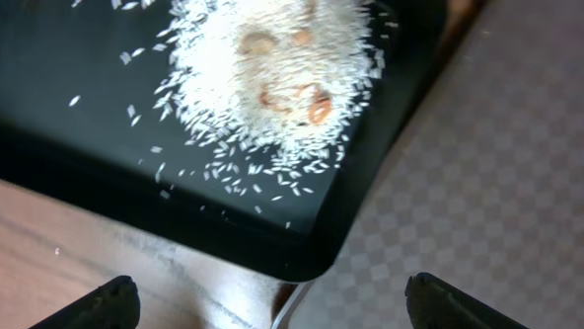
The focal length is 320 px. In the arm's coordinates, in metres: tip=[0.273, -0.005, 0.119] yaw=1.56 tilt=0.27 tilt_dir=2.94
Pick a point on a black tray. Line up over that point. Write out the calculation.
Black tray: at (36, 48)
Spot straight below the gripper: (259, 193)
Error right in the picture: about -0.137 m
Error up in the picture: about 0.091 m
Picture right, in the arm's axes = (cos(yaw), sin(yaw)) = (cos(1.56), sin(1.56)) = (0.011, 1.000)
Picture up, in the arm's axes = (-sin(yaw), cos(yaw)) = (-1.000, 0.011)
Move = error right * picture right + error up * picture up = -0.137 * (0.011, 1.000) + 0.091 * (-1.000, 0.011) = (-0.093, -0.136) m
Target = tip + move = (0.273, -0.005) + (-0.093, -0.136) = (0.180, -0.141) m
Distance to move = sqrt((-0.093)^2 + (-0.136)^2) = 0.165 m
Lined up to begin with (within 0.02 m)? 0.165 >= 0.02, so no
